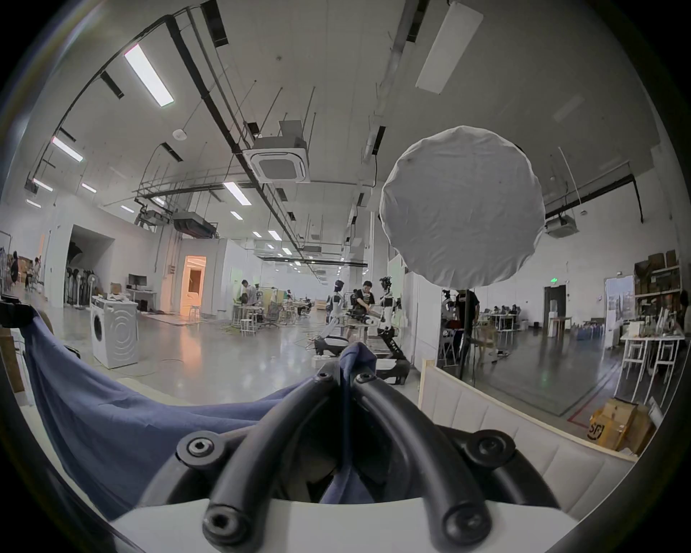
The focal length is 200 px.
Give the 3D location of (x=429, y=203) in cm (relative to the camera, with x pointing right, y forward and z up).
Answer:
(38.6, 85.7, 33.6)

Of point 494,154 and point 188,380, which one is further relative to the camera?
point 188,380

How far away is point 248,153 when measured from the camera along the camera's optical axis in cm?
257.9

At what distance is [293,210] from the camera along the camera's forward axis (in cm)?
785.7

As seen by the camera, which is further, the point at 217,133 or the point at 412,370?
the point at 217,133

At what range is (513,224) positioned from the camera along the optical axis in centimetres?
70.6

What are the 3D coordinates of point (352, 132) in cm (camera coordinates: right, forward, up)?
(15.8, 424.3, 355.8)

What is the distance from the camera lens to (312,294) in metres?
6.694

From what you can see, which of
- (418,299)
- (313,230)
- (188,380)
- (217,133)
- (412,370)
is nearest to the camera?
(188,380)

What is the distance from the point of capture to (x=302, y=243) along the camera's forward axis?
7.625 m

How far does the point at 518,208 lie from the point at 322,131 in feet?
16.638

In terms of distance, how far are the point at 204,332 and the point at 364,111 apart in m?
6.640

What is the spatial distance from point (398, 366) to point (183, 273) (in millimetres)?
7482

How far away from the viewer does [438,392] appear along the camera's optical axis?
78.4 centimetres

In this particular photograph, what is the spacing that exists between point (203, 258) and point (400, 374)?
710.5 cm

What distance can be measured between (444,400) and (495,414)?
310mm

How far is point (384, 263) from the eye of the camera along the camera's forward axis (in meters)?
5.993

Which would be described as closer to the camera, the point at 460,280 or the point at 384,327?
the point at 460,280

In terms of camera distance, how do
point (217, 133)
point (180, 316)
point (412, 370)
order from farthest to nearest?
point (180, 316) > point (217, 133) > point (412, 370)

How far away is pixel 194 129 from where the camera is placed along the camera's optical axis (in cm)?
343.7

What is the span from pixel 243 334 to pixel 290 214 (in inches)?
201.16

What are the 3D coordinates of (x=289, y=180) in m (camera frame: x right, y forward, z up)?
(-1.038, 3.392, 1.762)

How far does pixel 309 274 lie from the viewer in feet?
22.428
